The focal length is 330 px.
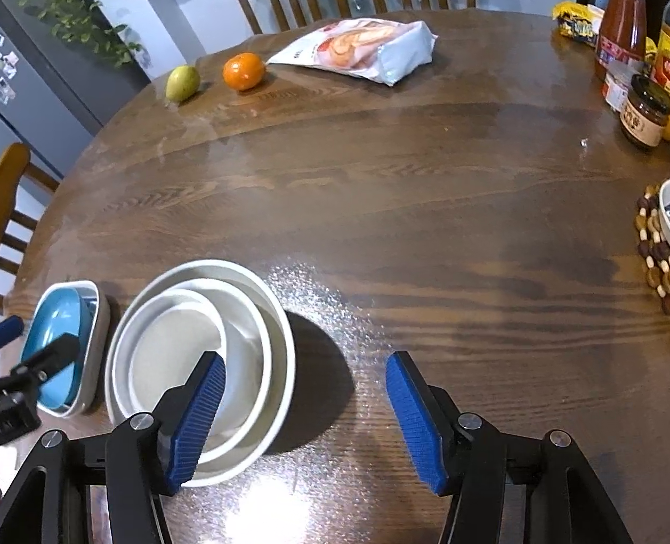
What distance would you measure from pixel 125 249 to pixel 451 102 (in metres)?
0.396

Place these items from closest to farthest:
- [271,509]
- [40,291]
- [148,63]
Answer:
[271,509] < [40,291] < [148,63]

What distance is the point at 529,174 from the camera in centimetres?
24.4

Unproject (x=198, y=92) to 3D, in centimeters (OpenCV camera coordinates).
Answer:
(-22.3, -30.2, 45.6)

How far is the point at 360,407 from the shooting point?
195 mm

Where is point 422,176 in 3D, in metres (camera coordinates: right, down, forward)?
(0.076, -0.082, 0.267)

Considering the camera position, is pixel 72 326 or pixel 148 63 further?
pixel 148 63

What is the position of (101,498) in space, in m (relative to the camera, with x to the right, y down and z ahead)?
(-0.202, 0.205, 0.184)

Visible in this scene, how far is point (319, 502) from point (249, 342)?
4.46 inches

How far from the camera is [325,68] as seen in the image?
36.5cm

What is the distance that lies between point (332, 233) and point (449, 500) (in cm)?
21.0

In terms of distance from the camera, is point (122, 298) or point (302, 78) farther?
point (302, 78)

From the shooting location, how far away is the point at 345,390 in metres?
0.202

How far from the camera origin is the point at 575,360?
17.2cm

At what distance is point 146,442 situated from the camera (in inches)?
2.52

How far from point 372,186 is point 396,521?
253 millimetres

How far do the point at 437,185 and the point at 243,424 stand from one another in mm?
227

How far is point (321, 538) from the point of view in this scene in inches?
6.20

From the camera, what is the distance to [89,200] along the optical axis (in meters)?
0.398

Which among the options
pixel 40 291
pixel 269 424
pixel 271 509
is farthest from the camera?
pixel 40 291

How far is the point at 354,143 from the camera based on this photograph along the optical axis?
30.4 centimetres

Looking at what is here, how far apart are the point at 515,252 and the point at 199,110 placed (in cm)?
45.4

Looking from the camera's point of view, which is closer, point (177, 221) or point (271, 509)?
point (271, 509)
